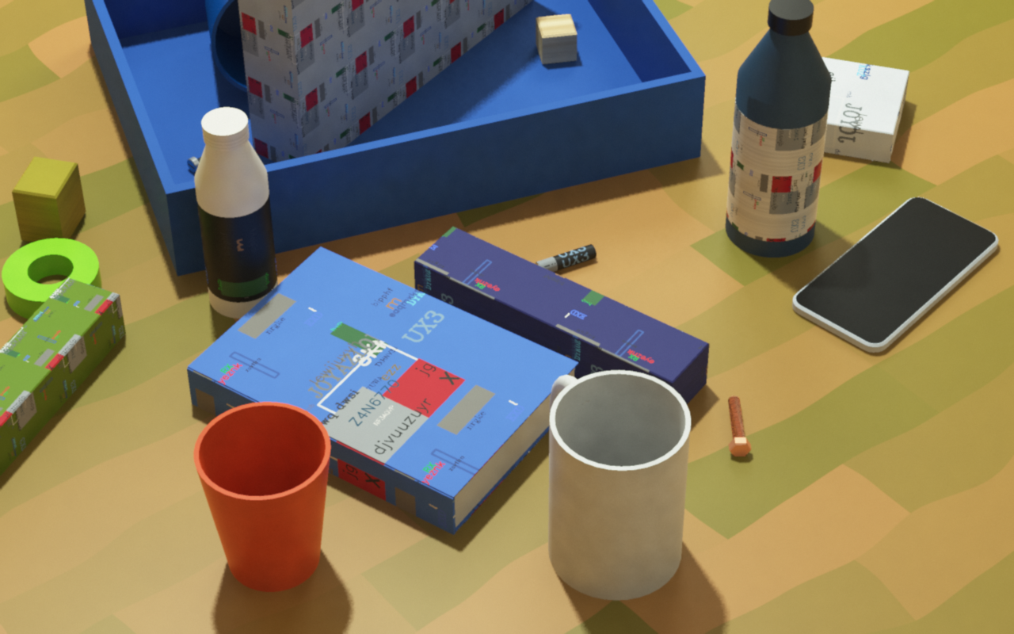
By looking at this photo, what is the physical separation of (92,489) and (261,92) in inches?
13.80

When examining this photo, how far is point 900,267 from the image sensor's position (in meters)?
1.581

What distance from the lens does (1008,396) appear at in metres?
1.498

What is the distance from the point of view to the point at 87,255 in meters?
1.578

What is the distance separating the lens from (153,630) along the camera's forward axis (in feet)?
4.441

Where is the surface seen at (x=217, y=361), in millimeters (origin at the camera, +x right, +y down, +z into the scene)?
(-190, 29, 1477)

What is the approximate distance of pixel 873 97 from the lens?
1.694m

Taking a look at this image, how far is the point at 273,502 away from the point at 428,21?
1.753ft

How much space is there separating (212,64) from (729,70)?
405 mm

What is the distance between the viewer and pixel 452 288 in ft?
5.038

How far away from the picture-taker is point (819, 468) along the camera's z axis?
1.450 metres

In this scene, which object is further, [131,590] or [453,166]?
[453,166]

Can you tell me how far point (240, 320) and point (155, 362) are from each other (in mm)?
69

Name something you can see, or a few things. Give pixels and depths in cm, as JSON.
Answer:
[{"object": "block", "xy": [556, 39], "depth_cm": 175.4}, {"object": "bottle", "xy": [779, 136], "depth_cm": 152.9}]

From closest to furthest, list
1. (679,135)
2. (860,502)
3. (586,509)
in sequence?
(586,509) < (860,502) < (679,135)

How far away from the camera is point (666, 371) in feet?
4.797

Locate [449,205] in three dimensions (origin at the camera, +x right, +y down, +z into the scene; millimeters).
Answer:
(-42, -81, 1634)

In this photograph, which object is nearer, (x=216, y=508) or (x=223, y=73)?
(x=216, y=508)
